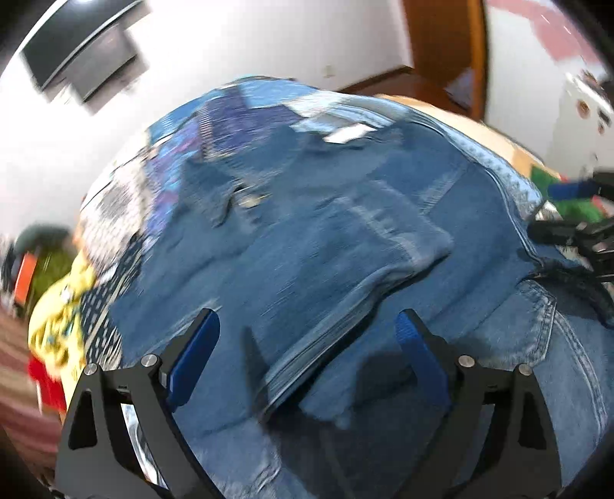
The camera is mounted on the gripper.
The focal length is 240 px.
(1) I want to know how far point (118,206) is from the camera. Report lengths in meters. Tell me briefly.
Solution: From the viewpoint of this photo, point (118,206) is 0.413 m away.
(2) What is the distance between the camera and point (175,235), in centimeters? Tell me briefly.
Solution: Point (175,235) sits 25.1 cm from the camera.
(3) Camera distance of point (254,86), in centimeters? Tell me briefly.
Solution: Point (254,86) appears at a camera distance of 55.5 cm.
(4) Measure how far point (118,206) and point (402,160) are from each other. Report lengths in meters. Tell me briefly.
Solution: Point (402,160) lies at a distance from point (118,206) of about 0.571 m.
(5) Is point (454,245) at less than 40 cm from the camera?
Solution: yes
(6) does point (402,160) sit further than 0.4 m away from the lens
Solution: no
